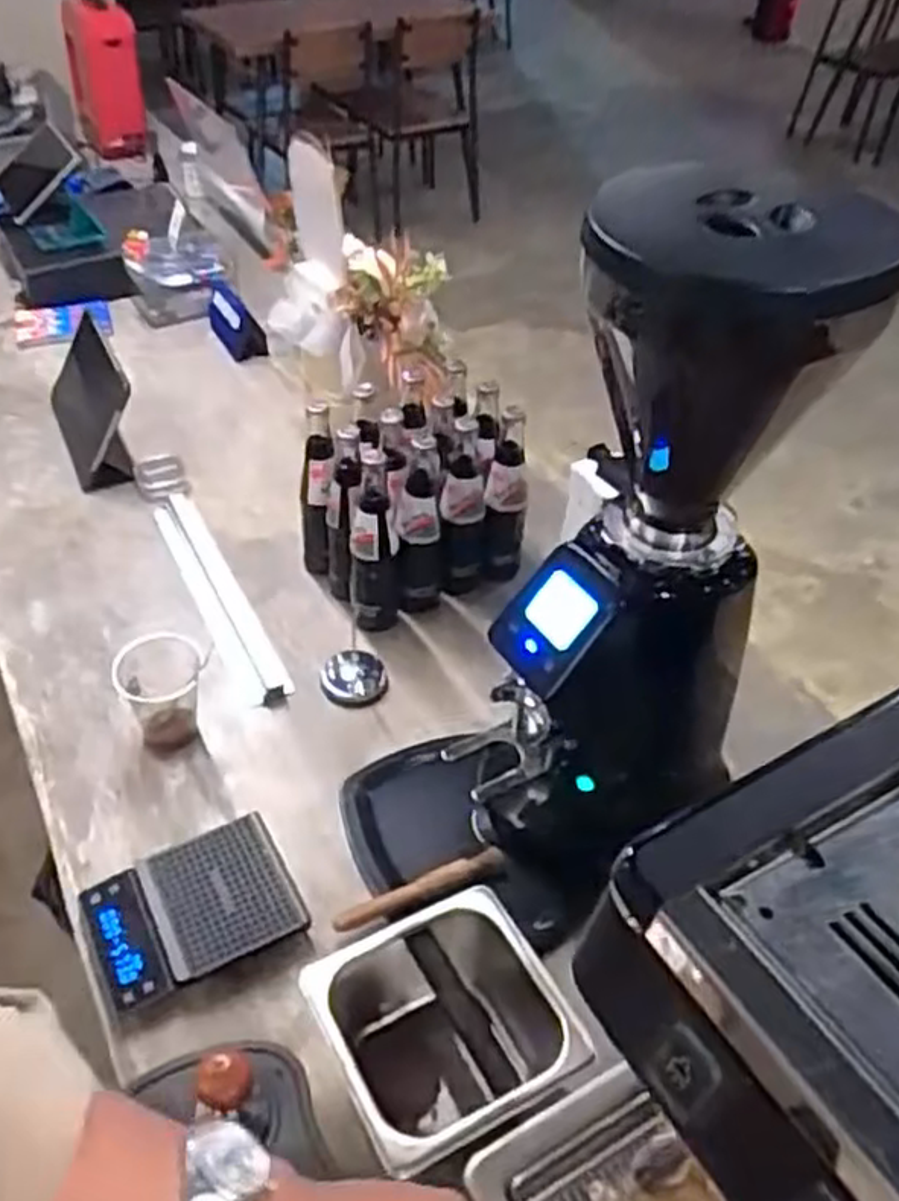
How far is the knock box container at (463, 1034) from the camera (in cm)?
75.7
